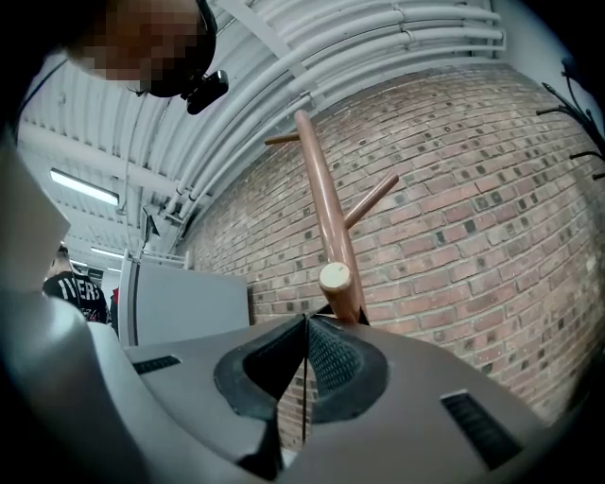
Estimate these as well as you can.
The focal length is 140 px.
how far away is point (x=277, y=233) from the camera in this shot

0.748 m.

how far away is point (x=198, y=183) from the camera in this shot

1.226 m.

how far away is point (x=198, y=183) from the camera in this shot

1.226 m.

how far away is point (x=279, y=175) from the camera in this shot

0.889 m.

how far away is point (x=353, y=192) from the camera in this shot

0.560 m.

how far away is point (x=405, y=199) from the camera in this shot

0.435 m.

